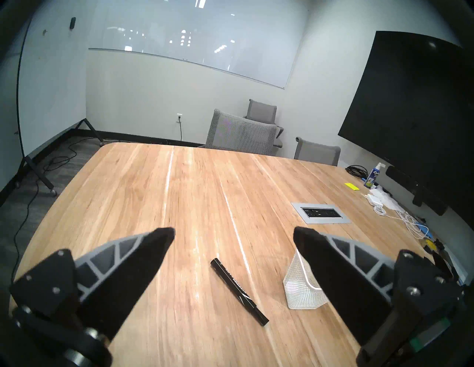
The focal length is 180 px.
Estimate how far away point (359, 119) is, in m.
1.309
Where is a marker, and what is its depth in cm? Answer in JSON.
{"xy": [236, 288], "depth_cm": 34.7}
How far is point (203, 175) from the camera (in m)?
0.727
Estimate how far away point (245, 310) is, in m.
0.324
